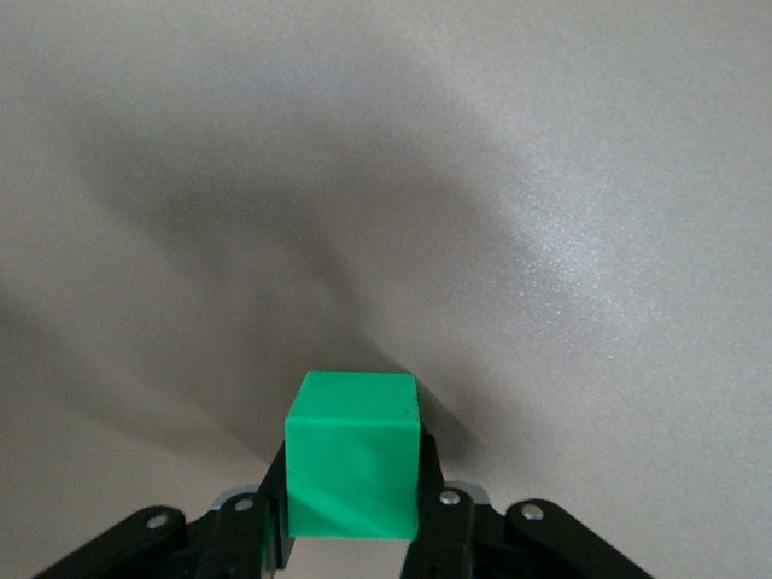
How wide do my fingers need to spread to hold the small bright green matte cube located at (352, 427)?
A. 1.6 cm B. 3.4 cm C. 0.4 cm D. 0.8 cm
B

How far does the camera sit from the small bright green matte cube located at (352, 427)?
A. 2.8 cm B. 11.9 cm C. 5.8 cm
B

